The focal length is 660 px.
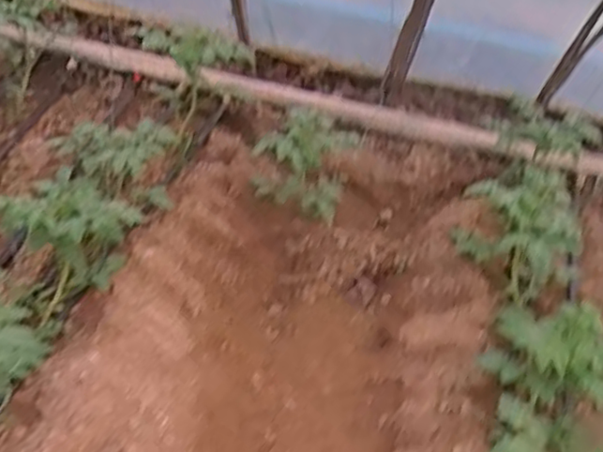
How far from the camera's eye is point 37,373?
151.4cm

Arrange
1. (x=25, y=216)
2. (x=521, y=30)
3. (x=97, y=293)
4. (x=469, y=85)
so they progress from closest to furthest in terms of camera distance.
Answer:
(x=25, y=216) → (x=97, y=293) → (x=521, y=30) → (x=469, y=85)

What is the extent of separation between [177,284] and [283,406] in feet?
1.367

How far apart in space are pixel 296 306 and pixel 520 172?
0.782 meters

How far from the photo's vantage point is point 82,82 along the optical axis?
230.4 cm

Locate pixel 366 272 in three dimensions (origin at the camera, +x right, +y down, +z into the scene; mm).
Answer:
(189, 135, 1937)

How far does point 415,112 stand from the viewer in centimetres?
234.9

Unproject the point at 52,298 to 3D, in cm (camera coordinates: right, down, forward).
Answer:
(-62.6, 18.2, 166.6)

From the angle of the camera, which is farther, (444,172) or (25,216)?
(444,172)

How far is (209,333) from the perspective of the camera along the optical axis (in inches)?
68.03

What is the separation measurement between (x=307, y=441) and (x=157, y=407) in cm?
37.2

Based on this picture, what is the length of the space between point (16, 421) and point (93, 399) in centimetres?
16.4

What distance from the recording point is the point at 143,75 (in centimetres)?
225.8

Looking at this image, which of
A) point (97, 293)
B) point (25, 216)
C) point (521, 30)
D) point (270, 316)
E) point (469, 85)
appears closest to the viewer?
point (25, 216)

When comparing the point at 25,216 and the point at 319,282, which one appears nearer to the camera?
the point at 25,216

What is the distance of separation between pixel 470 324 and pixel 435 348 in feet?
0.355

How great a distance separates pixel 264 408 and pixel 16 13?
1410 millimetres

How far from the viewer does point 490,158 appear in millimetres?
2237

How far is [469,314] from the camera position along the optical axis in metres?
1.722

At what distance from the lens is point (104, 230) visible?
1511mm

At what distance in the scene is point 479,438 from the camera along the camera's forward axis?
4.857 ft

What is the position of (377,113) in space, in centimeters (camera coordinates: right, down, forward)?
(25.9, -38.6, 226.7)
